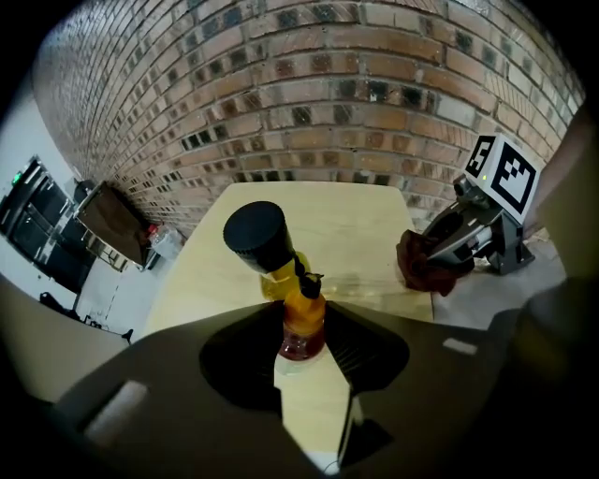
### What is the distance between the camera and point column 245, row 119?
The camera is 12 inches from point column 245, row 119.

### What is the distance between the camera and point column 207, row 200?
The camera is 25 inches from point column 207, row 200.

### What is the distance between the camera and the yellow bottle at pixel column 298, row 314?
The camera is 4 inches from the yellow bottle at pixel column 298, row 314.

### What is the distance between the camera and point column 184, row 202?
The camera is 28 inches from point column 184, row 202.

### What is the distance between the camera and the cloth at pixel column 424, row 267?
The camera is 5 inches from the cloth at pixel column 424, row 267.

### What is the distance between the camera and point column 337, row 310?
The camera is 3 inches from point column 337, row 310.

